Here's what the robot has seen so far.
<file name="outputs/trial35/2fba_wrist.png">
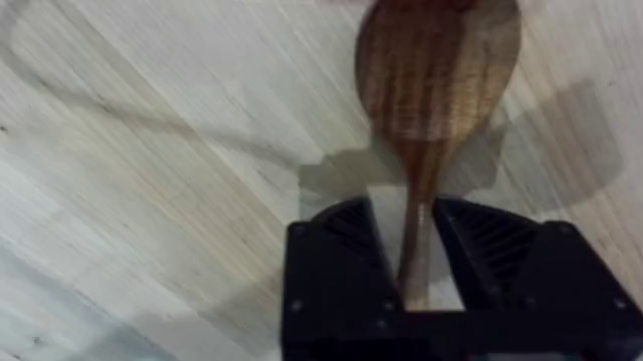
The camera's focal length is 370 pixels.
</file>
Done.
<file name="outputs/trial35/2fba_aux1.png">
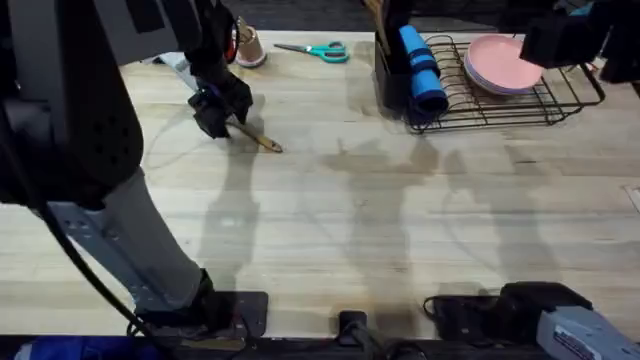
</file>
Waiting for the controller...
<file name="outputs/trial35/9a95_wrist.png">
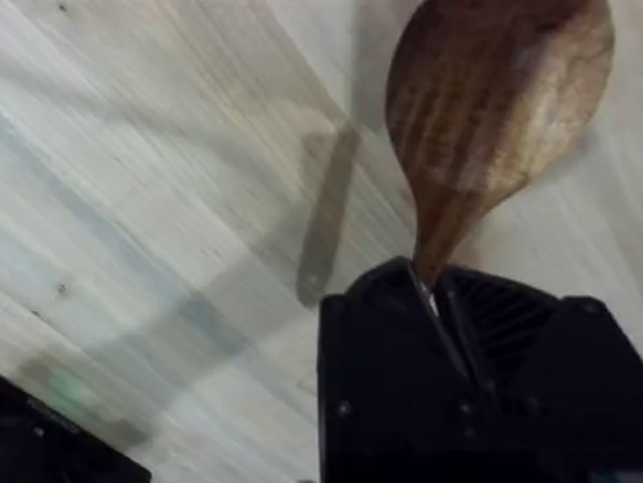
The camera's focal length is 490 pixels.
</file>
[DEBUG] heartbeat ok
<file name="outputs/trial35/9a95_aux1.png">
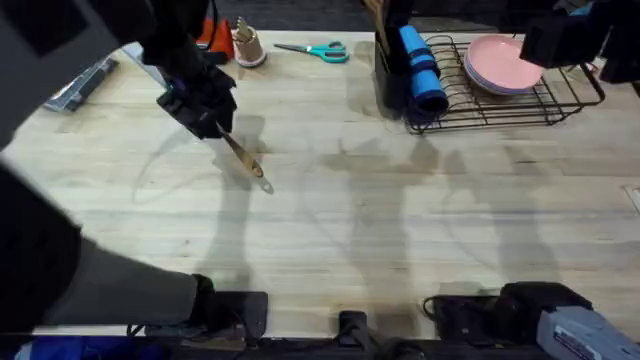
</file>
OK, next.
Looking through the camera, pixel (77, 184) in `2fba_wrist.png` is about 19.8 cm away.
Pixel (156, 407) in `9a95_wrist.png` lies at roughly 34.9 cm from the camera.
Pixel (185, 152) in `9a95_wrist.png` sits 26.2 cm from the camera.
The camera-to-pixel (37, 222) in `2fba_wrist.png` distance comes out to 21.0 cm.
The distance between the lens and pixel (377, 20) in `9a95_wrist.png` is 23.6 cm.
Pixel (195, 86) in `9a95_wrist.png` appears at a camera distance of 24.5 cm.
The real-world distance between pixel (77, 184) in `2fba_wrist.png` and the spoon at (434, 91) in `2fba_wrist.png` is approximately 19.2 cm.
